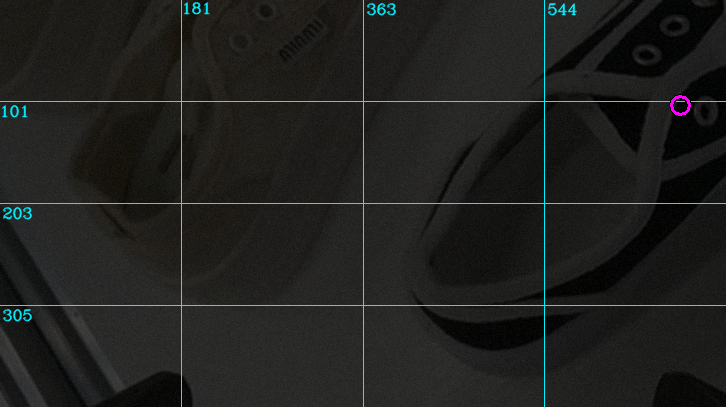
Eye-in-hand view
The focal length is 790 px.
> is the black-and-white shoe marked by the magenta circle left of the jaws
no
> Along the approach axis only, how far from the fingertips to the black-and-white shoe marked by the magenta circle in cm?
10.7 centimeters.
